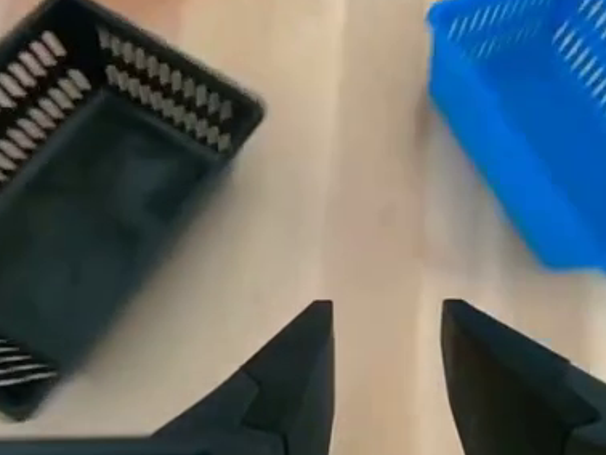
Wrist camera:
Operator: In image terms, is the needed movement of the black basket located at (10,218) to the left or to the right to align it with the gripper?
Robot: right
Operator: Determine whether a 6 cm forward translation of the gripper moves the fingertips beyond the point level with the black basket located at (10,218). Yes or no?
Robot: no
